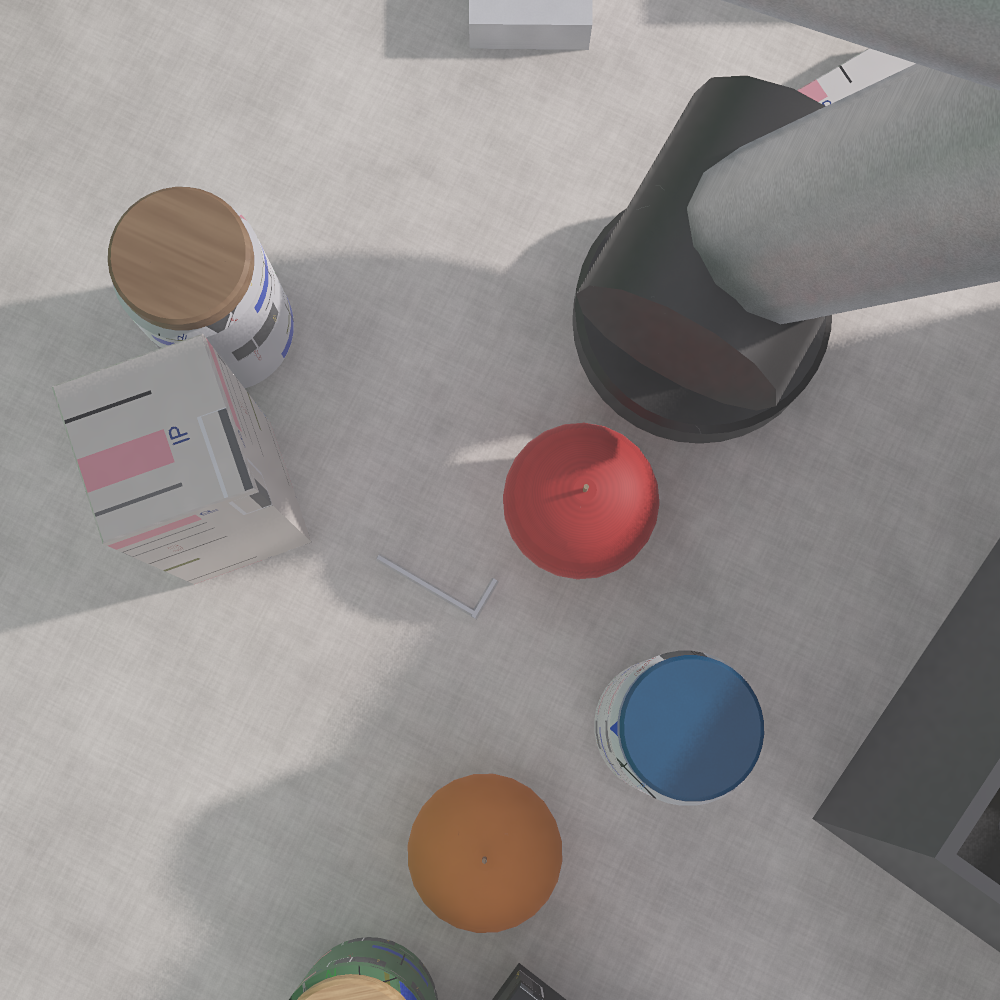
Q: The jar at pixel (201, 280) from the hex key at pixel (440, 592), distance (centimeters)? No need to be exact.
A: Around 22 centimetres
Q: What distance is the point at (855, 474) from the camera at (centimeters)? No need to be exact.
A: Around 81 centimetres
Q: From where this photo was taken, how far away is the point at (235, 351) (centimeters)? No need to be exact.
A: Around 74 centimetres
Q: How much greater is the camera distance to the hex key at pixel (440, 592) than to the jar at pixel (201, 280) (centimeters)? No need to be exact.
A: Around 11 centimetres
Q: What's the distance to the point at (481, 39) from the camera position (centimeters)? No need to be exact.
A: Around 83 centimetres
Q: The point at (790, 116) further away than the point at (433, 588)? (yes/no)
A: No
